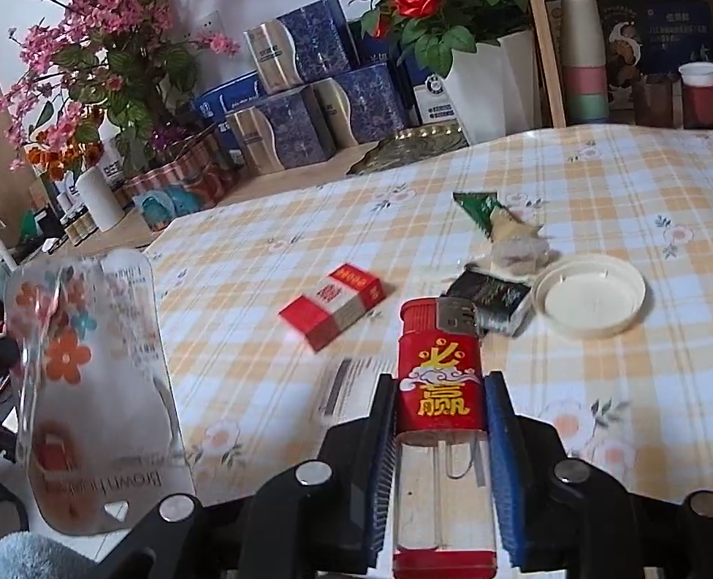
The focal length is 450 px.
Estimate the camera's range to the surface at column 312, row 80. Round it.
86 centimeters
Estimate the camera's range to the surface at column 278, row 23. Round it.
79 centimeters
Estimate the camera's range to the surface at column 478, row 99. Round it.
60 centimeters
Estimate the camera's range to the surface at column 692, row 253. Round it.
31 centimeters
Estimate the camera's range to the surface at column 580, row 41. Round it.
50 centimeters
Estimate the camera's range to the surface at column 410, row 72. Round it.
84 centimeters
